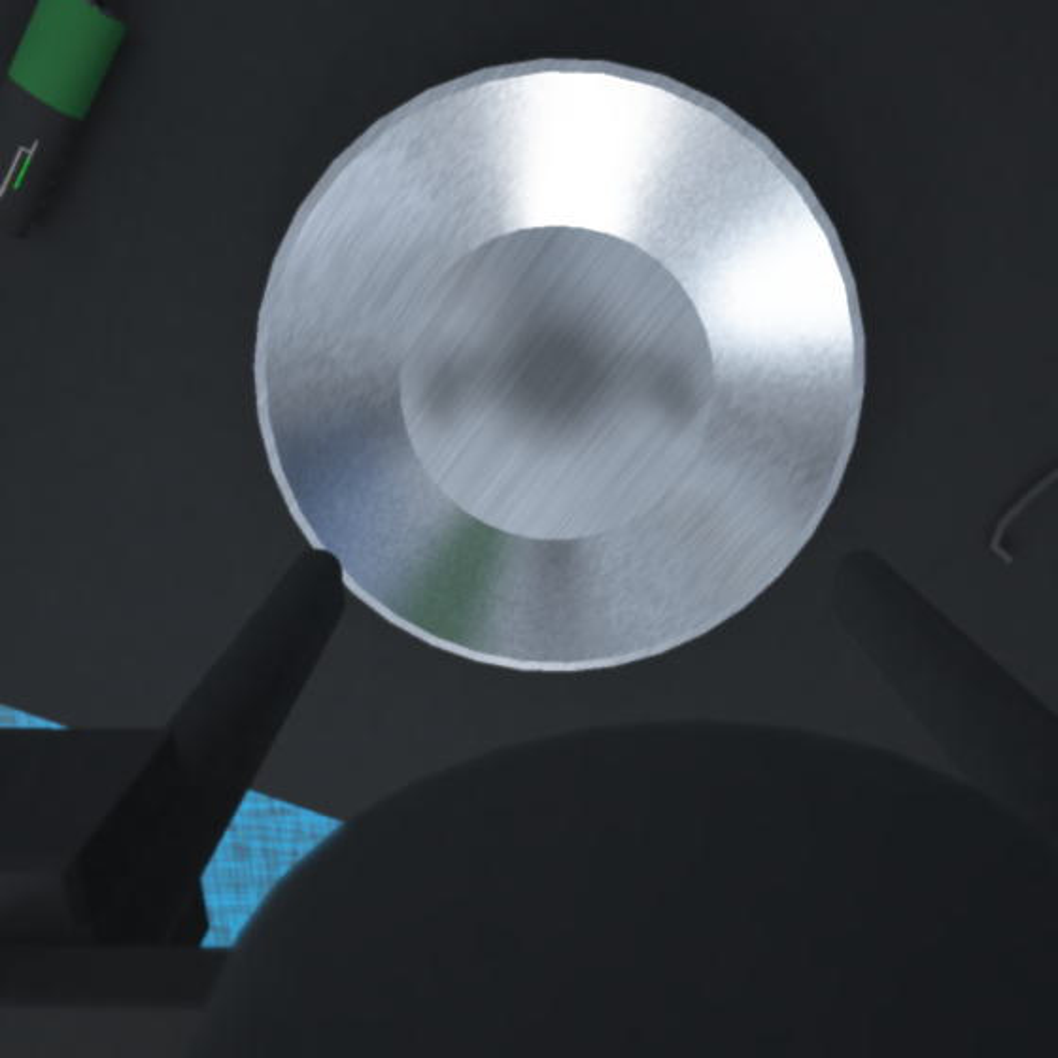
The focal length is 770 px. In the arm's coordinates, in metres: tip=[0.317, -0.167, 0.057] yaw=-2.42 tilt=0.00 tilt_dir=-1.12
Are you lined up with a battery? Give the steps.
Battery: pixel (50, 101)
Going straight down, the gripper lands at: (569, 465)
Offset right in the image ~ -0.136 m
Offset up in the image ~ 0.101 m
Image right, in the arm's axes = (cos(yaw), sin(yaw)) = (cos(-2.42), sin(-2.42)) = (-0.751, -0.661)
Image up, in the arm's axes = (-sin(yaw), cos(yaw)) = (0.661, -0.751)
Move = offset right * image right + offset up * image up = -0.136 * (-0.751, -0.661) + 0.101 * (0.661, -0.751) = (0.169, 0.014) m
Target = tip + move = (0.317, -0.167) + (0.169, 0.014) = (0.486, -0.153) m
Length of the move = sqrt(0.169**2 + 0.014**2) = 0.170 m
Lined up (within 0.02 m)? 0.170 >= 0.02, so no
